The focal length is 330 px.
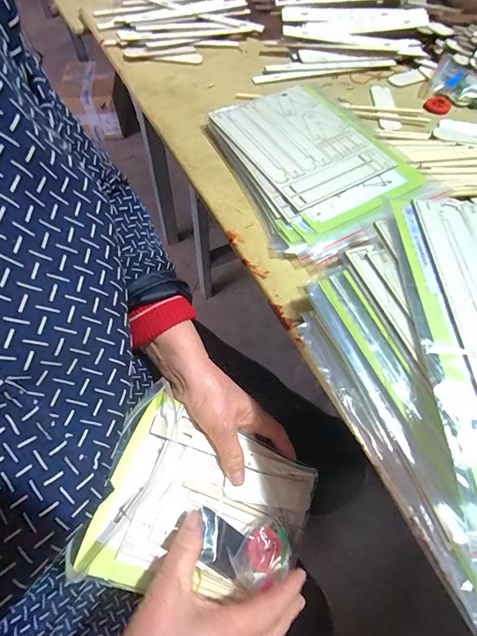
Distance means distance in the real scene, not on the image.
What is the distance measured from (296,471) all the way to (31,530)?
27.5 centimetres

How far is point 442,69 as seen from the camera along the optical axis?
476mm

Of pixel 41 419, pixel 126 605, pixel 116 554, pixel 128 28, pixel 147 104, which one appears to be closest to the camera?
pixel 41 419

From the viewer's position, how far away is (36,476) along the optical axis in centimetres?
14.6

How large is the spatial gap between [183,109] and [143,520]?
0.46 metres

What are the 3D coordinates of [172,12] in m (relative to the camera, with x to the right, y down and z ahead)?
(-0.104, -0.478, 0.515)

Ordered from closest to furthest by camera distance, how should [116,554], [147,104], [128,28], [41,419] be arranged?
[41,419]
[116,554]
[147,104]
[128,28]

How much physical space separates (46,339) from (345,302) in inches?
7.63

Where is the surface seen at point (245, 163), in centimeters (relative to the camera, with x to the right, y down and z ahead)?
(0.7, -16.5, 35.1)

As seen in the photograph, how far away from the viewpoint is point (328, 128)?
37.3cm

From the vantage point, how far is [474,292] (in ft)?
0.73

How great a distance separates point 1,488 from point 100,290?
10.1cm

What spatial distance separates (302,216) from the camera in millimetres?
319

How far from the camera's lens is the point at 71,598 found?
0.28m

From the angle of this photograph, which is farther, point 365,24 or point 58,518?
point 365,24

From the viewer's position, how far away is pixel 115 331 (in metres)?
0.18

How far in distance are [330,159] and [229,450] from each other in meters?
0.31

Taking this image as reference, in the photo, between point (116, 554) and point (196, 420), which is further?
point (196, 420)

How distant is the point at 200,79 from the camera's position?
44.3 centimetres

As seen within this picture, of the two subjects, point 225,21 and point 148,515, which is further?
point 225,21

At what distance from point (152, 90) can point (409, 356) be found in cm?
45.1

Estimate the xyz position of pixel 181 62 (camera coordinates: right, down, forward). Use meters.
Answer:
(-0.079, -0.358, 0.461)

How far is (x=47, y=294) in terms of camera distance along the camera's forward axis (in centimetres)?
16.1
